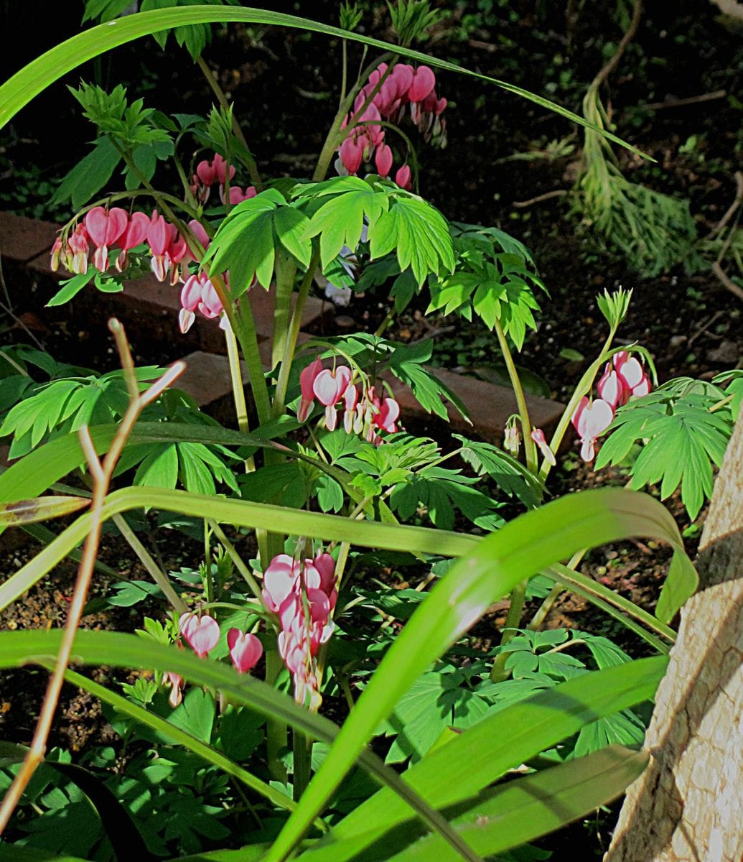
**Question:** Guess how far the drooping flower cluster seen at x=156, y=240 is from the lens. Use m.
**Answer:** ~0.97 m

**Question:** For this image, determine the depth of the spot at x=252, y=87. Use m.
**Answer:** ~2.29 m

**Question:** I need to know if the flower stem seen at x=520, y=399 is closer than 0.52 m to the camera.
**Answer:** no

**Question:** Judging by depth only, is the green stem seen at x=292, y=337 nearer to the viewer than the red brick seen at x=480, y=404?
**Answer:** yes

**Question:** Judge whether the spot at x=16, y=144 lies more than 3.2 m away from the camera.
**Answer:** no

